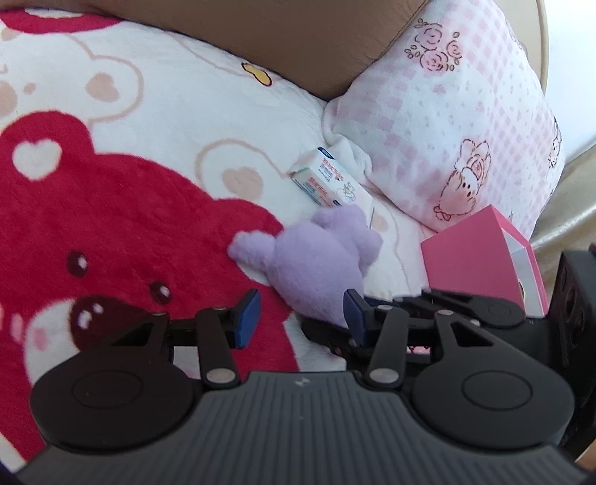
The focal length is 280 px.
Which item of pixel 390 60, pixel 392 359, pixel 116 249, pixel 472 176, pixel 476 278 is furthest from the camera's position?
pixel 472 176

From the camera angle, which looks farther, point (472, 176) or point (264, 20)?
point (472, 176)

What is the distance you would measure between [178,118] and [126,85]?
56 mm

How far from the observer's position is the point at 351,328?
0.12 meters

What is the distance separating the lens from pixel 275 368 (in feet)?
0.52

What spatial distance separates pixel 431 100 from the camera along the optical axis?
0.28 metres

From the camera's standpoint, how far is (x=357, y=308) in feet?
0.38

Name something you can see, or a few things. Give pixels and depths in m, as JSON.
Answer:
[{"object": "pink checked pillow", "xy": [458, 112], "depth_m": 0.293}, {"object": "pink box", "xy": [481, 261], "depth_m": 0.257}]

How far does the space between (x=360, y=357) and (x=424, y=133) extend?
0.25m

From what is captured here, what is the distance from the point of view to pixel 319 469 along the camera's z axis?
35 millimetres

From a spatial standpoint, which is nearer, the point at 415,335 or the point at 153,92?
the point at 415,335

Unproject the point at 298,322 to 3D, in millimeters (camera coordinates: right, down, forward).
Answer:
(-1, 63, 184)

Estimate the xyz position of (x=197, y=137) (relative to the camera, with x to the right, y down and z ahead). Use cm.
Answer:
(-7.8, -7.0, 19.2)

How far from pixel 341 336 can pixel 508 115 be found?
42.4cm

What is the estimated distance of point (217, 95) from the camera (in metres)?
0.22

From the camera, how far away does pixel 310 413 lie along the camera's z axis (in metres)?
0.05

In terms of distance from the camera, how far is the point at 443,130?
291 mm

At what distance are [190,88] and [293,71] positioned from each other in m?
0.14
